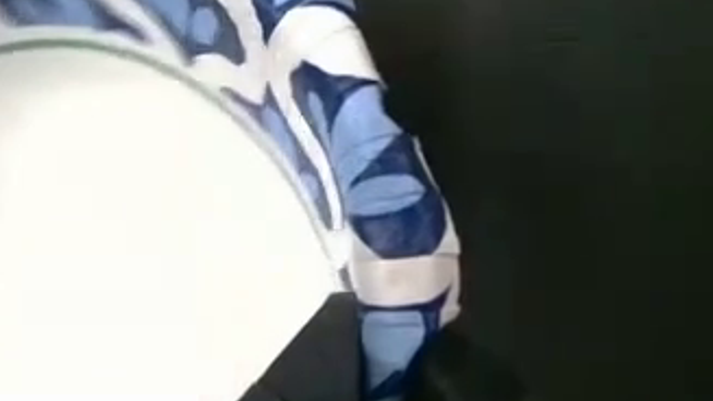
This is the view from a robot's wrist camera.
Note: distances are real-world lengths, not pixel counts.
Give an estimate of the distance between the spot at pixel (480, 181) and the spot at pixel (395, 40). 3.9 cm.
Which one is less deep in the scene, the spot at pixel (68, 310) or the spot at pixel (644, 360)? The spot at pixel (68, 310).
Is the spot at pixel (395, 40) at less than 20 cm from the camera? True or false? True.
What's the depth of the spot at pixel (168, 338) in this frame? 15.2 cm.
